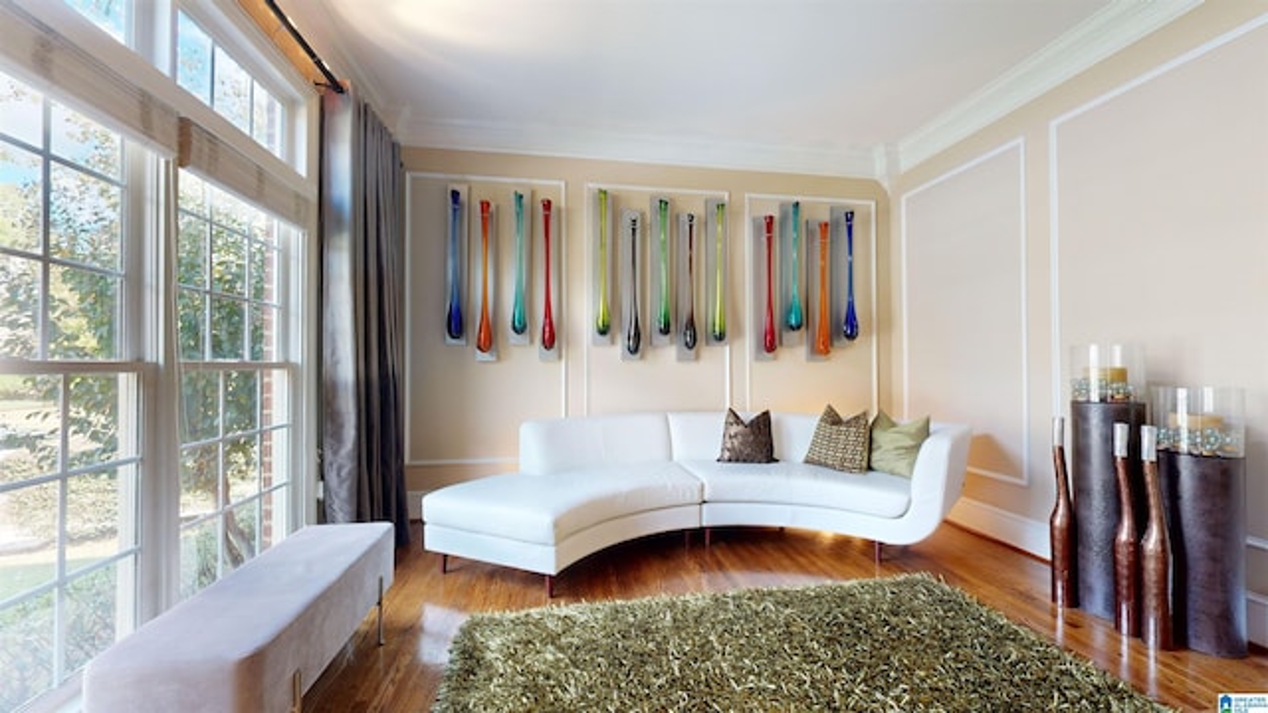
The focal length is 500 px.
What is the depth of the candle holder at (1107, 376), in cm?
224.2
